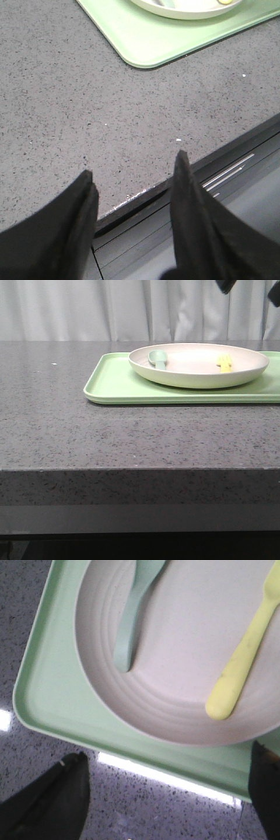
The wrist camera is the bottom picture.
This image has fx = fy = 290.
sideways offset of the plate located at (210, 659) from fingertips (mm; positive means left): -39
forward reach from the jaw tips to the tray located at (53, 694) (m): 0.17
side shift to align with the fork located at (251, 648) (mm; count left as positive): -70
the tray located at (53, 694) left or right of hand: left
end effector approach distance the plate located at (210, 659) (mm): 151
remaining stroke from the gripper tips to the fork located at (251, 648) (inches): 5
